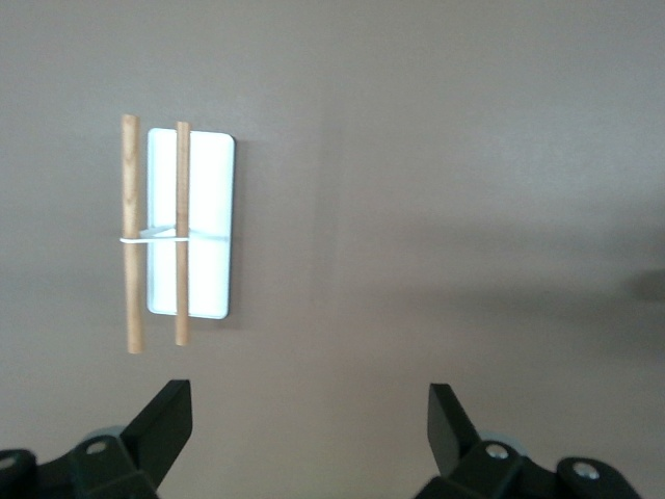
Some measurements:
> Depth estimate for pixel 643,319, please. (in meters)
0.54 meters
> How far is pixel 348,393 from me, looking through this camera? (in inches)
22 inches
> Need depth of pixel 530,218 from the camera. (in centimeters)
52 centimeters
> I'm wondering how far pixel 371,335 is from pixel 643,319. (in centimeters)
37 centimeters
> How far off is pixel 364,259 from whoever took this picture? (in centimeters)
53 centimeters
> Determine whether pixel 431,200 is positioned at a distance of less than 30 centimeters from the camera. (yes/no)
no
